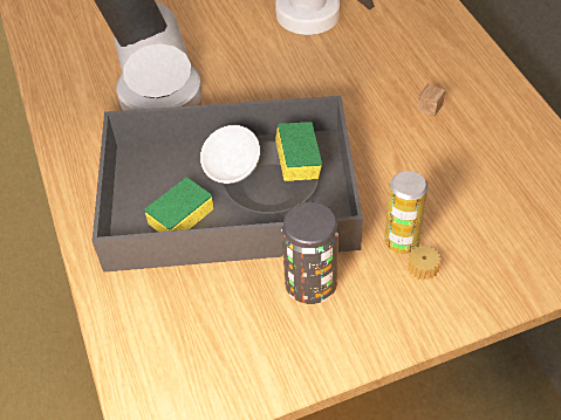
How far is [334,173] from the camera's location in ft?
4.220

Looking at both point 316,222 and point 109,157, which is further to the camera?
point 109,157

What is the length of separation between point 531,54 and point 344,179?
1.896 feet

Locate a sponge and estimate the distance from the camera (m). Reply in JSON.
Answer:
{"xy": [298, 151], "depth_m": 1.224}

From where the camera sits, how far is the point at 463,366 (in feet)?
6.485

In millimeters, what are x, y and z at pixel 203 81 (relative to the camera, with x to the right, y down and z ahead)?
(-138, -231, 1443)

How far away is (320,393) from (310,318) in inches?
4.54

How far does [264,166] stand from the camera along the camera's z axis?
4.253ft

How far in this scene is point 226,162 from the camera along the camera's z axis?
1268mm

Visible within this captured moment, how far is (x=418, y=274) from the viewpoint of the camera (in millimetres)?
1143

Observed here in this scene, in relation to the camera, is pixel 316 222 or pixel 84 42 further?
pixel 84 42

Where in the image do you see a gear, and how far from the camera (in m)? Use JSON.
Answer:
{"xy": [424, 262], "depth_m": 1.143}

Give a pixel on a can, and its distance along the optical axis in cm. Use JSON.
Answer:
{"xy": [405, 211], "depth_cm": 110.1}

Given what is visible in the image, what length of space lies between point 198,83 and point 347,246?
41.9 centimetres

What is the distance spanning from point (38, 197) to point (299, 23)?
120.4cm

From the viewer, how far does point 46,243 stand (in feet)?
7.477

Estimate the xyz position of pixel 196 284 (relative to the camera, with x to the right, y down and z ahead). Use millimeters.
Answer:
(-121, 108, 1164)

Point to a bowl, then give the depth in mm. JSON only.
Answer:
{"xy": [230, 155], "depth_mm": 1270}

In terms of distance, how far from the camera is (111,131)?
1307mm

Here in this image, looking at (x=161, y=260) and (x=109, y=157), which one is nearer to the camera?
(x=161, y=260)

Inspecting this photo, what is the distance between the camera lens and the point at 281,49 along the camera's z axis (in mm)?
1492
